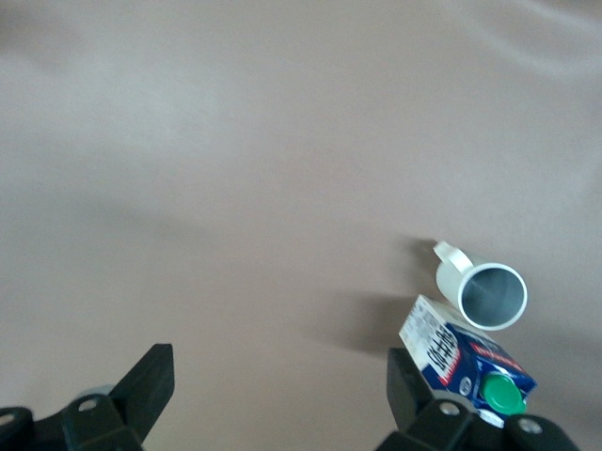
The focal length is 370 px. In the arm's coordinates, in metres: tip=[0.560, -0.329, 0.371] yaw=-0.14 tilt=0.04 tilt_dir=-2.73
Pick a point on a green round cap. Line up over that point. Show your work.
Green round cap: pixel (499, 389)
Spot straight below the gripper: (305, 244)
Error right in the picture ≈ 0.187 m
Error up in the picture ≈ -0.112 m
Picture right, in the arm's axes = (cos(yaw), sin(yaw)) = (cos(-0.14), sin(-0.14)) = (0.990, -0.140)
Picture up, in the arm's axes = (-sin(yaw), cos(yaw)) = (0.140, 0.990)
Move = error right * picture right + error up * picture up = 0.187 * (0.990, -0.140) + (-0.112) * (0.140, 0.990) = (0.169, -0.137) m
Goal = tip + move = (0.560, -0.329) + (0.169, -0.137) = (0.729, -0.466) m
Length of the move = sqrt(0.169^2 + (-0.137)^2) = 0.218 m
Already lined up (within 0.02 m)? 0.218 >= 0.02, so no
